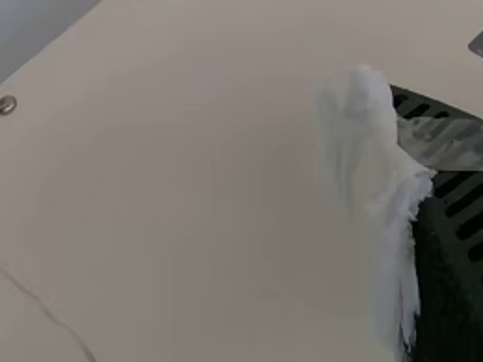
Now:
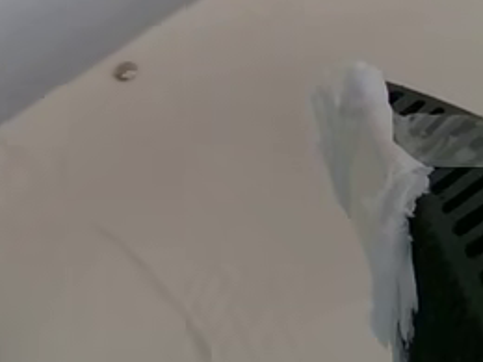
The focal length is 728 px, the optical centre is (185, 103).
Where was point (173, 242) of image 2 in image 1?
[64, 268]
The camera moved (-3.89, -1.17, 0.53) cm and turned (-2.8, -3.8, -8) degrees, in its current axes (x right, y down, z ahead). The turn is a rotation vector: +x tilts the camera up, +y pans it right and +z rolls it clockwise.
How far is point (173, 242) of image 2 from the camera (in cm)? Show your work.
Same point in image 1: (64, 268)
Lens distortion: small
With the camera's turn undone = (64, 268) rotated by (2.8, 3.8, 8) degrees = (95, 215)
Shift in x = 95 - 173 = -78 px
Pixels from centre = 95 - 185 = -90 px
Depth = (focal length × move right - pixels from centre × move ahead) / shift = (728 × (-3.89) - (-90) × 0.53) / (-78) = (-2831.92 - (-47.7)) / (-78) = -2784.22 / (-78) = 35.7 cm
